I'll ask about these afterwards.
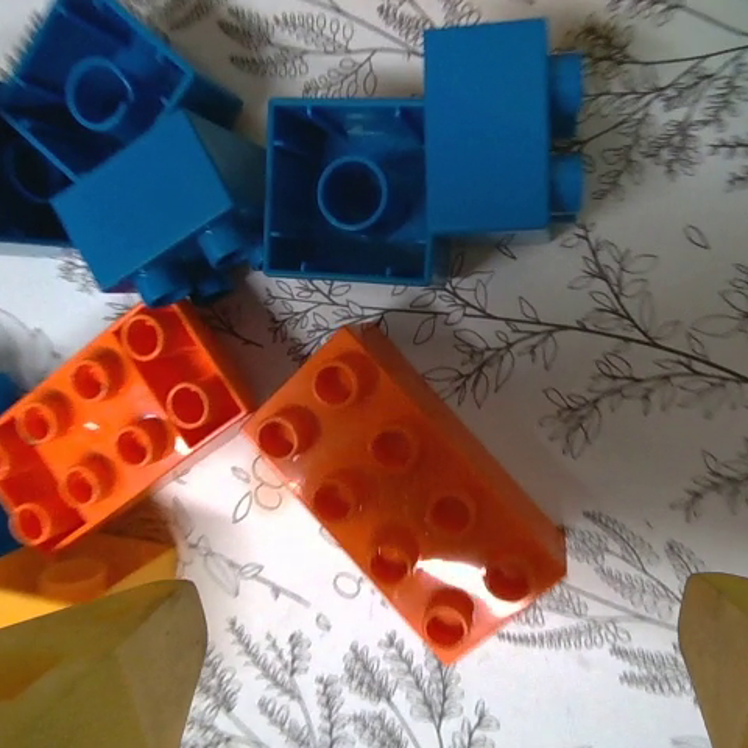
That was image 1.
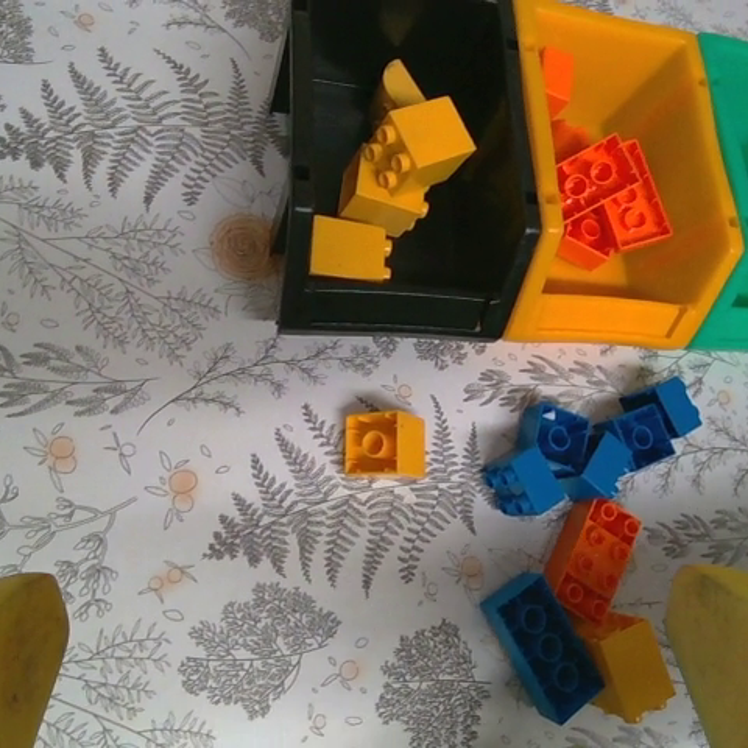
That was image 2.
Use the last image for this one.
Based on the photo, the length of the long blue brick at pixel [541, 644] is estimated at 7cm.
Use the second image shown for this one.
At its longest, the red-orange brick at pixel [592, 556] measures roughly 6cm.
